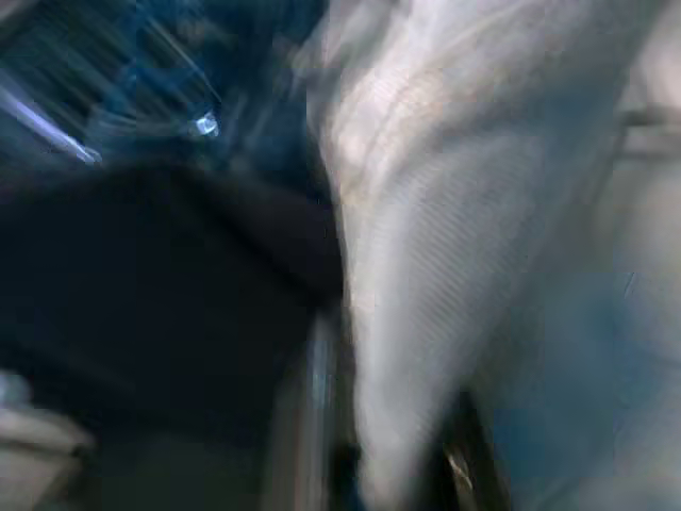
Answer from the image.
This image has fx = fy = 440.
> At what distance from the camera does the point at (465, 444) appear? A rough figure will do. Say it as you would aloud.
seven centimetres
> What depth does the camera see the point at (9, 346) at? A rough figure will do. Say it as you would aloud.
fifteen centimetres
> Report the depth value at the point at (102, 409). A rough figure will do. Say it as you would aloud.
eighteen centimetres
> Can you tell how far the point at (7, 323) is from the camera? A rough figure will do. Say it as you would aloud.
fifteen centimetres
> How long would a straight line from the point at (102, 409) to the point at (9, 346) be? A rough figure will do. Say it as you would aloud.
five centimetres
